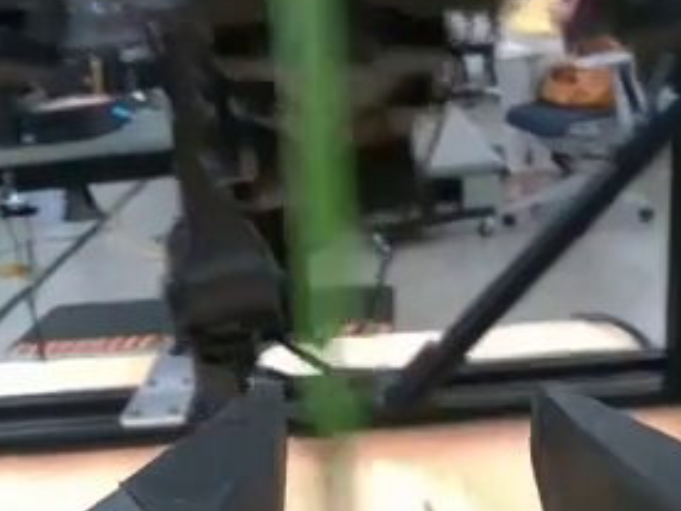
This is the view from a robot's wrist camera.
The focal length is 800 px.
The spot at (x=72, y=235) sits 4.548 meters from the camera.
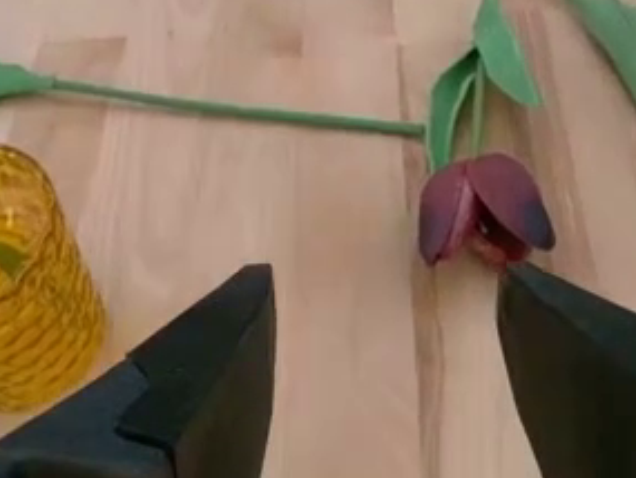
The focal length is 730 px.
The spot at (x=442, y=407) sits 0.254 meters from the camera.
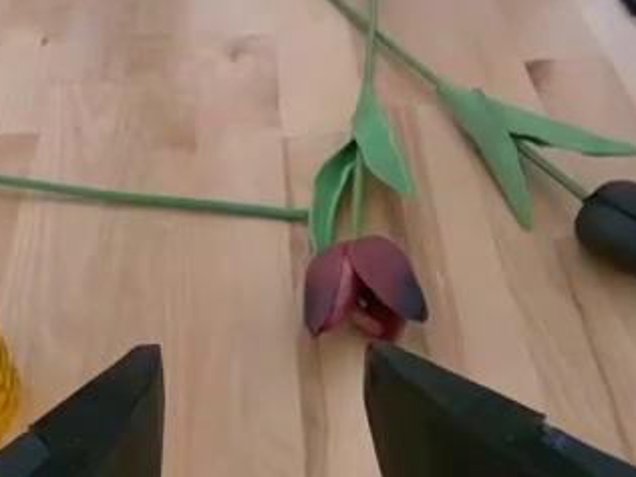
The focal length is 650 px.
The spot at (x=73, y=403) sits 0.075 meters from the camera.
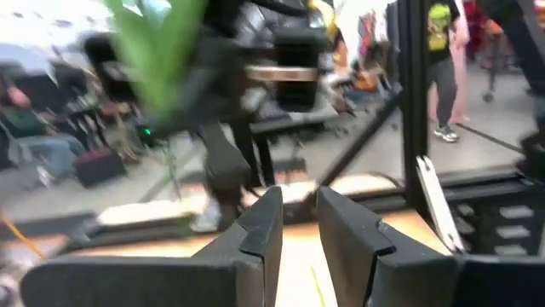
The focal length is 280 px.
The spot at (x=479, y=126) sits 3.181 meters from the camera.
